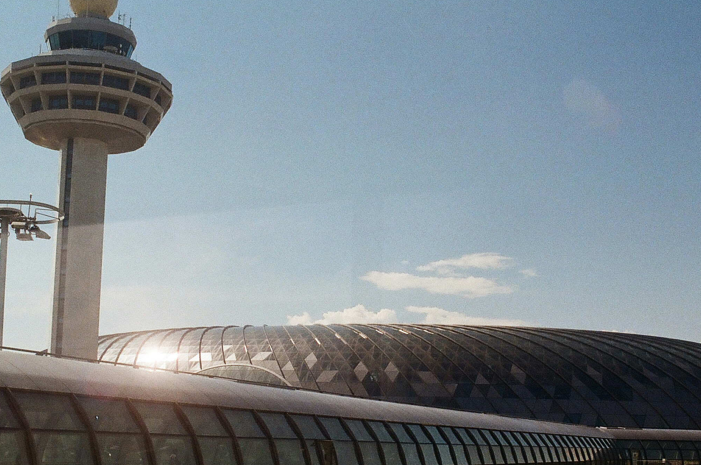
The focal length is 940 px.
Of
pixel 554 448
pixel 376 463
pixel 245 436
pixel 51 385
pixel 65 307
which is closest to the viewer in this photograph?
pixel 51 385

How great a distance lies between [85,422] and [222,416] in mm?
5187

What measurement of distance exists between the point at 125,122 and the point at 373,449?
56170 mm

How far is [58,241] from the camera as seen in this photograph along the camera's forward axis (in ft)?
254

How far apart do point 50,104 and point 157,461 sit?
212ft

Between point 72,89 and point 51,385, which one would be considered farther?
point 72,89

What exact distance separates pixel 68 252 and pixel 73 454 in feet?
206

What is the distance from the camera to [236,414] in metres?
23.2

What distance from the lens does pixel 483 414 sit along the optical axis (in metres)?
46.0

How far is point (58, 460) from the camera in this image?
16620 millimetres

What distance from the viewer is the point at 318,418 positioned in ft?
88.6

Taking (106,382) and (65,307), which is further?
(65,307)

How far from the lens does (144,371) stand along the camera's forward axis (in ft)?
74.6

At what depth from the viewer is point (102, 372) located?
2052cm

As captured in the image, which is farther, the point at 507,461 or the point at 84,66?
the point at 84,66

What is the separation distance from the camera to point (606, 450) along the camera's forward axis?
235 feet

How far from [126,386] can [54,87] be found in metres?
62.8

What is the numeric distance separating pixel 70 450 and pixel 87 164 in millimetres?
65406

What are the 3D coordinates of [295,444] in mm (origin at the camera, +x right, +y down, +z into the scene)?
(-1455, 5625, 24818)

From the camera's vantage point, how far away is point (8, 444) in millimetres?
15741

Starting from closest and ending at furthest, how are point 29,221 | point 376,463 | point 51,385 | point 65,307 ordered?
point 51,385 < point 376,463 < point 29,221 < point 65,307

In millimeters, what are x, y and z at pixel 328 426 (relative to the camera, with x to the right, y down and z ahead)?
(-642, 5642, 27277)

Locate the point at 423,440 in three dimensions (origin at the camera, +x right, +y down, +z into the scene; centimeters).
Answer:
(261, 741, 3353)
